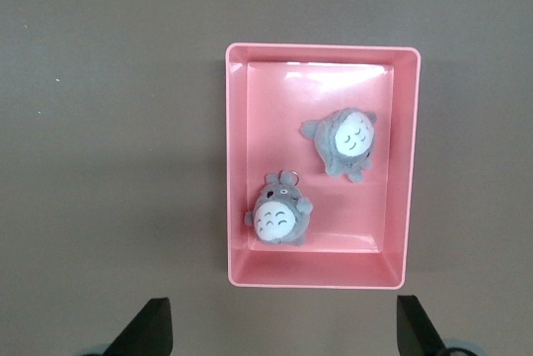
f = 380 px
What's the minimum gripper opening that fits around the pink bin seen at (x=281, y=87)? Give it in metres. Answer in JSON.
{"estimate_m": 0.244}
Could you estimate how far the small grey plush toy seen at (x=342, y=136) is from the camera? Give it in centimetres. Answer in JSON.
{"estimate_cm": 51.1}
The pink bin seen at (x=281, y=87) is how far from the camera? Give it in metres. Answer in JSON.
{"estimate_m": 0.574}
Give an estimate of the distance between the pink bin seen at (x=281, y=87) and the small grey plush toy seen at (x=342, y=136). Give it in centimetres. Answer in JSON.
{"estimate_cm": 13.2}
